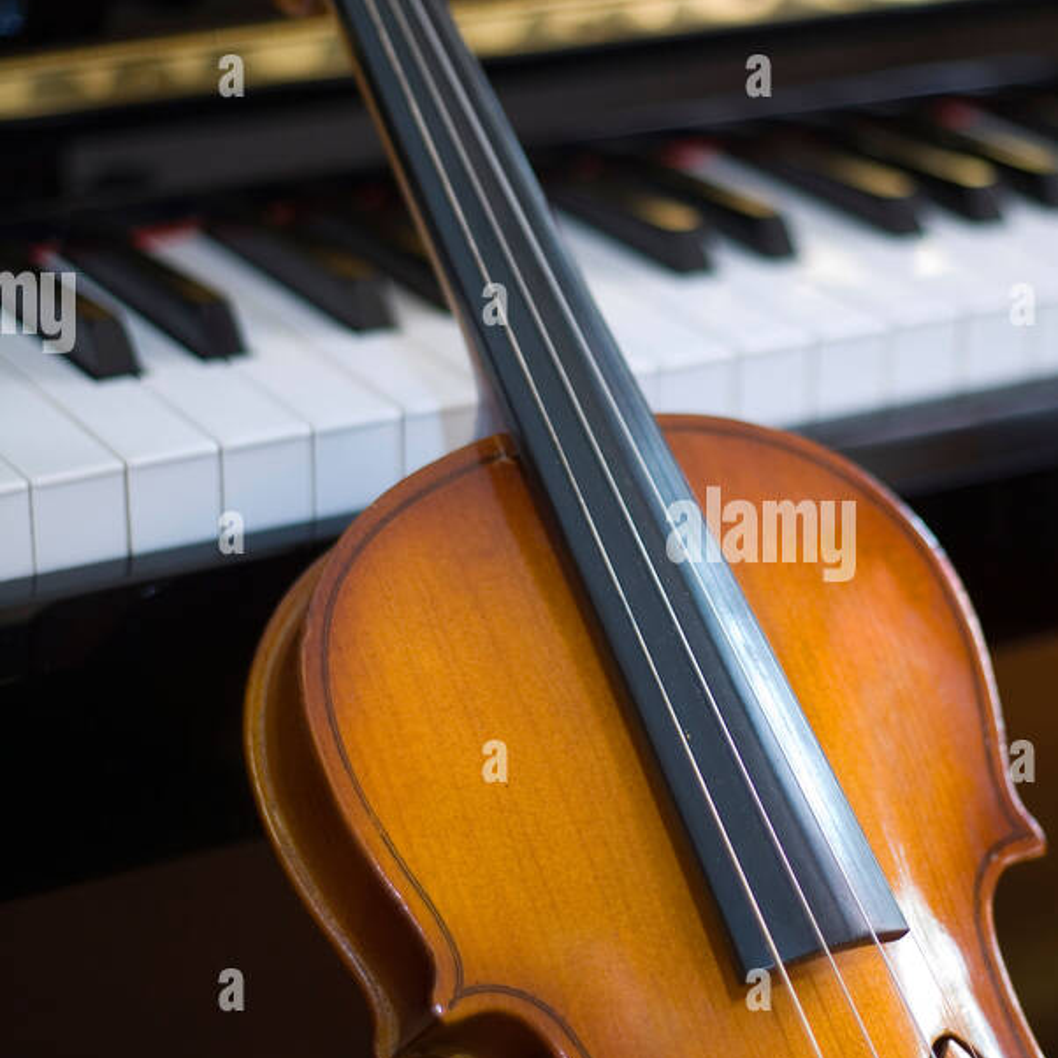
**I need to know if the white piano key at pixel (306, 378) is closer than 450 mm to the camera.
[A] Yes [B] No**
[B]

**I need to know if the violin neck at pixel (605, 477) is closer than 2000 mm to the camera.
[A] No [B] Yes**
[B]

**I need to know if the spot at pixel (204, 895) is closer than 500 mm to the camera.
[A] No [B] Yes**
[A]

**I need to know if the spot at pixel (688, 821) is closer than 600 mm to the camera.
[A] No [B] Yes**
[A]

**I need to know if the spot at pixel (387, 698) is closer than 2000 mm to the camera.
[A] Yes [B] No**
[A]

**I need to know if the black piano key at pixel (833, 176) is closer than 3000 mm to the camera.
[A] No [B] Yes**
[B]

